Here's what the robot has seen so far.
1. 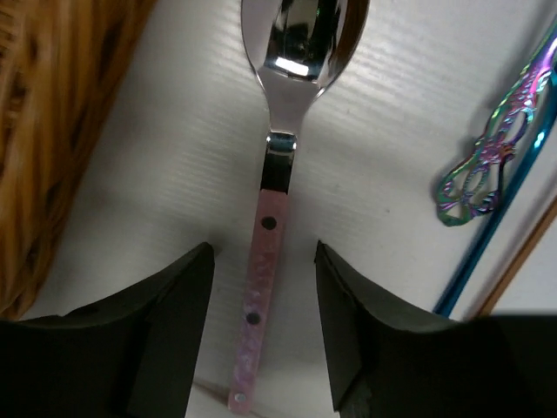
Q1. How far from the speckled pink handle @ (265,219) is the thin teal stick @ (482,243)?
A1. roughly 3.7 inches

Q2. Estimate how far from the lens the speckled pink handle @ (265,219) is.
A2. Close to 5.4 inches.

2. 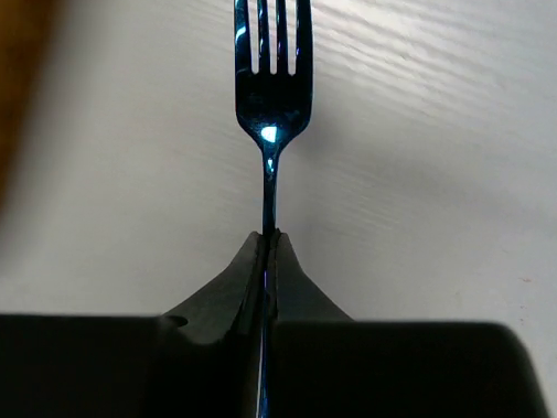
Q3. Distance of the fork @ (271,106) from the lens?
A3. I'd estimate 5.2 inches.

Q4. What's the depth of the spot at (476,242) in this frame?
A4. Around 8.1 inches.

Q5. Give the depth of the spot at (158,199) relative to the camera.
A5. About 8.7 inches from the camera.

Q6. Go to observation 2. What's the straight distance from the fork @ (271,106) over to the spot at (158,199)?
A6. 4.4 inches

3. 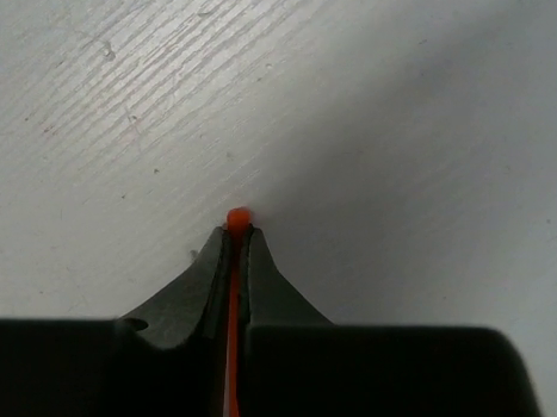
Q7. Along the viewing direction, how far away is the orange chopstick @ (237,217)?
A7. Depth: 5.8 inches.

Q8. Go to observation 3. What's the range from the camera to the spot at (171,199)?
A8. 5.8 inches from the camera.

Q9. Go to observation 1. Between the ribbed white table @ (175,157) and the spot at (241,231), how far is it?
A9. Estimated: 1.6 inches.

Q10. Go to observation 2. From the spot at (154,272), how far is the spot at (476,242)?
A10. It's about 6.5 inches.

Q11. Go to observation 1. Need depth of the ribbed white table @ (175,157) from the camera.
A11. It's roughly 5.5 inches from the lens.

